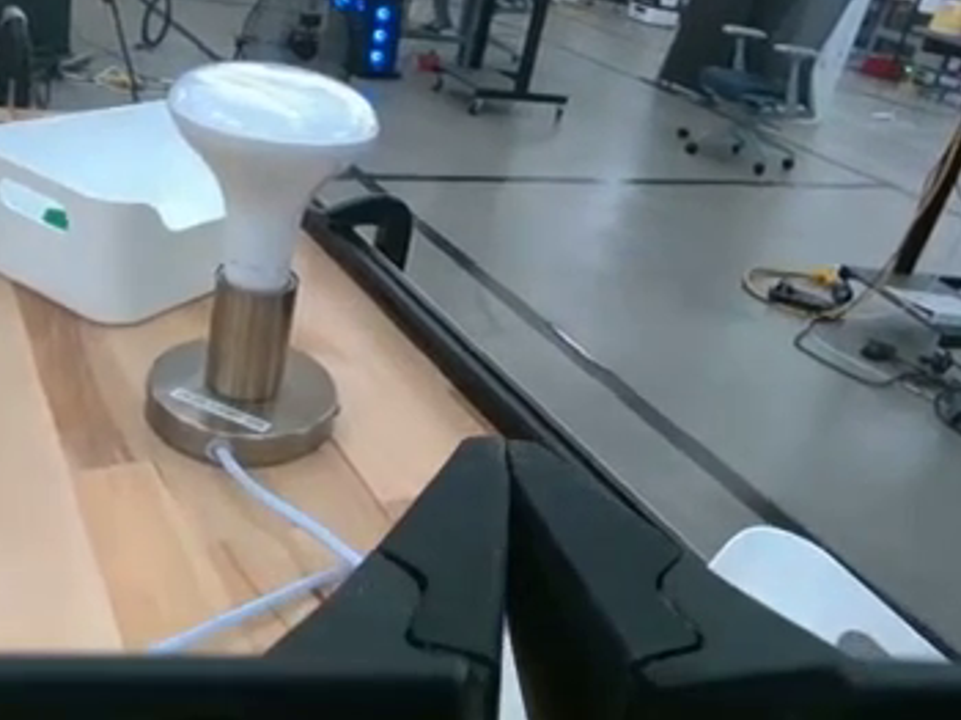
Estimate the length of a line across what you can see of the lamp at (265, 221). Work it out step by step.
Actual size ≈ 18.5 cm
Endpoints: (248, 463), (276, 66)
Size in the image = √((276 − 248)² + (463 − 66)²) = 398 px
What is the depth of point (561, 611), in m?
0.074
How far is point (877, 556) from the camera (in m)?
1.990
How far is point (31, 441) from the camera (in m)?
0.416
